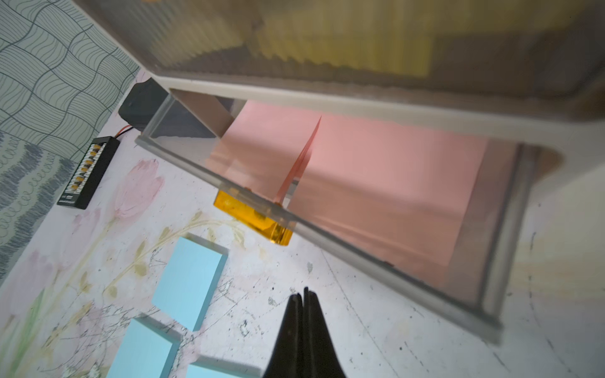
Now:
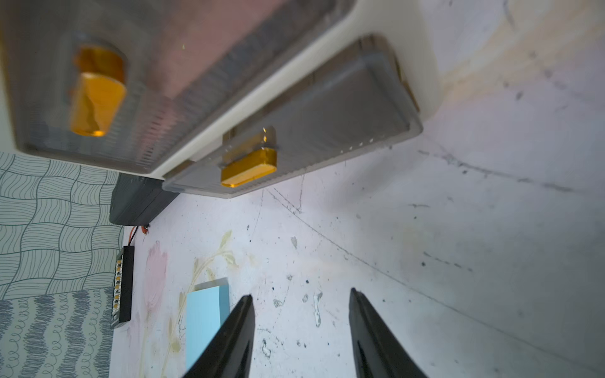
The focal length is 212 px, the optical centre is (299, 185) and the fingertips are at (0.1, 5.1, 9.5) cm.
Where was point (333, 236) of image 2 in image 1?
[345, 287]
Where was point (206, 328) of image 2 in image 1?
[193, 280]
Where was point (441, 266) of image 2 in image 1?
[411, 357]
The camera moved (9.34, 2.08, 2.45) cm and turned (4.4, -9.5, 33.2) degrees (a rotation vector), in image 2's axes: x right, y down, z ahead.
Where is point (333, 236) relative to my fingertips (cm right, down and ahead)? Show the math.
In image 1: (345, 287)
Lens distortion: small
With the camera's turn undone = (345, 287) rotated by (-4.4, 9.5, -33.2) degrees = (444, 258)
Shift in x = 444 − 333 = 111 px
Pixels from centre = 444 − 299 = 145 px
Depth = (focal length × move right − pixels from centre × move ahead) / shift = (212 × 9.34 − 145 × 2.45) / 111 = (1980.08 − 355.25) / 111 = 1624.83 / 111 = 14.6 cm
Right of the camera ≈ 2.4 cm
Down from the camera ≈ 3.3 cm
Offset = (right, down, depth) − fingertips = (2.4, 3.3, 14.6) − (0.1, 5.1, 9.5) = (2.3, -1.8, 5.1) cm
Between the fingers? no
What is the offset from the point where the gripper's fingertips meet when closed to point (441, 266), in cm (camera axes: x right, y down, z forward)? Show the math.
In image 1: (411, 357)
Lens distortion: small, but non-square pixels can throw off triangulation
Depth by eye ≈ 11.0 cm
Right of the camera ≈ 7.4 cm
Down from the camera ≈ 3.9 cm
Offset = (right, down, depth) − fingertips = (7.4, 3.9, 11.0) − (0.1, 5.1, 9.5) = (7.3, -1.2, 1.5) cm
Between the fingers? no
